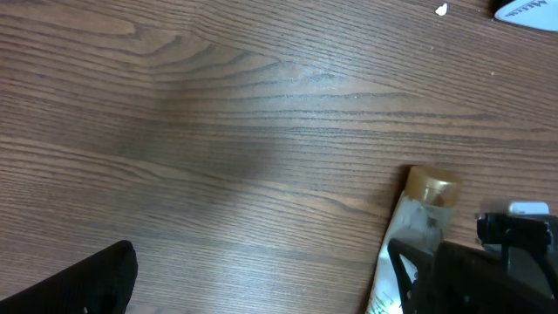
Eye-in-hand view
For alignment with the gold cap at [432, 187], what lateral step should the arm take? Roughly 152 mm to the right.
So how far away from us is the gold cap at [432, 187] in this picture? It's roughly 278 mm from the lens.
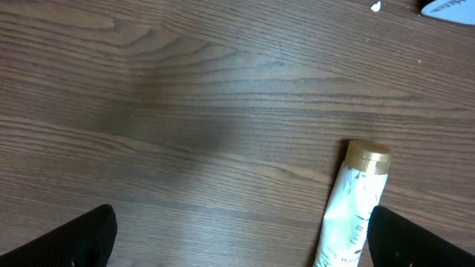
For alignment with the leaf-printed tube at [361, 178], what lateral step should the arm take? Roughly 141 mm to the right.
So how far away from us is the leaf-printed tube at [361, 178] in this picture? It's roughly 273 mm from the lens.
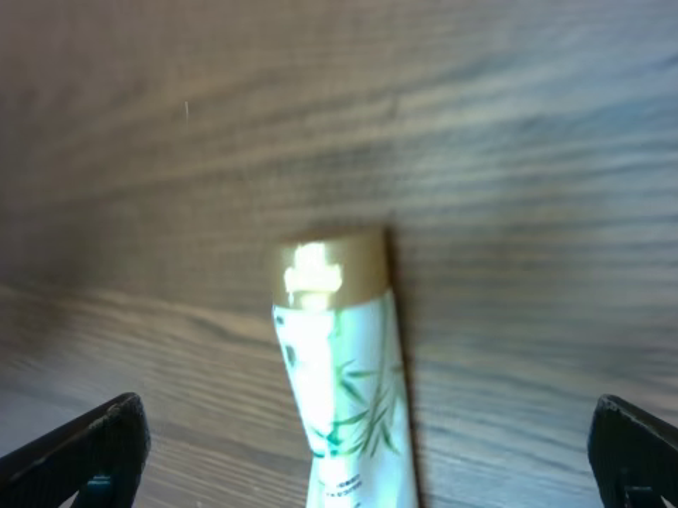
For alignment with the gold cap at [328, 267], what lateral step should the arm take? Roughly 14 mm to the left.
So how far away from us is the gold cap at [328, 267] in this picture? It's roughly 171 mm from the lens.
